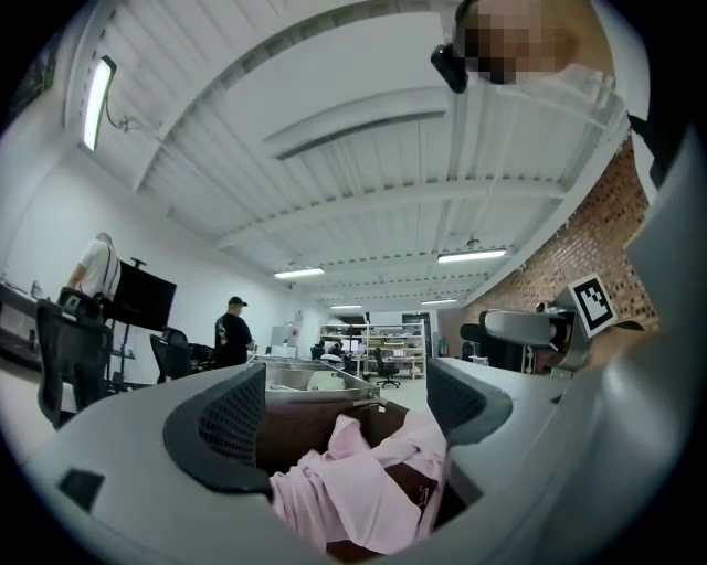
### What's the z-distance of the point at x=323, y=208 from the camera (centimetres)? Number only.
208.9

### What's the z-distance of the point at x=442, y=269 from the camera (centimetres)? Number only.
383.4

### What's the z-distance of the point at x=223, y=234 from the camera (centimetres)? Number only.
268.9

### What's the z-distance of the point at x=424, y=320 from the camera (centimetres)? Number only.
510.3

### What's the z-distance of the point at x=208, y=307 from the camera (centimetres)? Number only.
255.8

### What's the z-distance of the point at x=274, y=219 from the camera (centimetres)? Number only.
233.3

